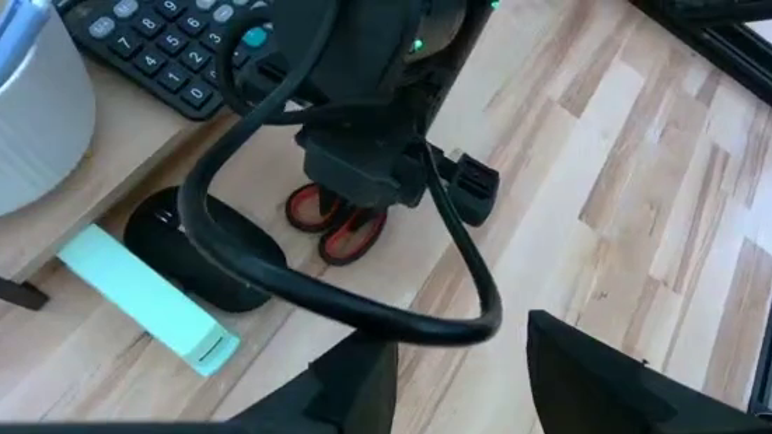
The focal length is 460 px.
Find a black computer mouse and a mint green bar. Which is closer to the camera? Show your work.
Black computer mouse: pixel (157, 242), depth ≈ 32.2 cm
Mint green bar: pixel (94, 256), depth ≈ 29.2 cm
Comparison: 29.2 < 32.2
Closer to the camera: mint green bar
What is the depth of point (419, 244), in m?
0.403
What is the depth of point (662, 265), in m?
0.476
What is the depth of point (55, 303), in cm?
30.7
